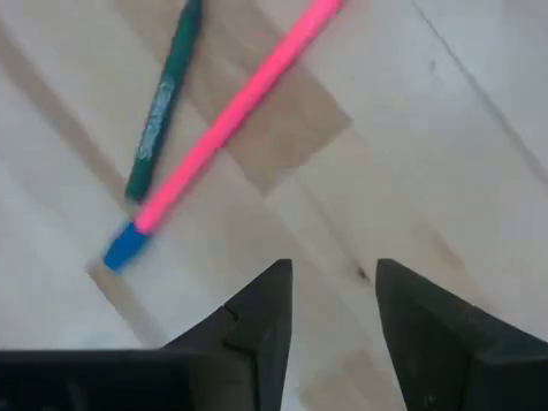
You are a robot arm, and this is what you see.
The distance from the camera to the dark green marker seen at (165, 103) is six inches.
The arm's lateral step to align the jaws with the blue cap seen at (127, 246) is three inches to the left.
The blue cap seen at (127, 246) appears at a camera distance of six inches.
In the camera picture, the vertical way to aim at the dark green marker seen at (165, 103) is up.
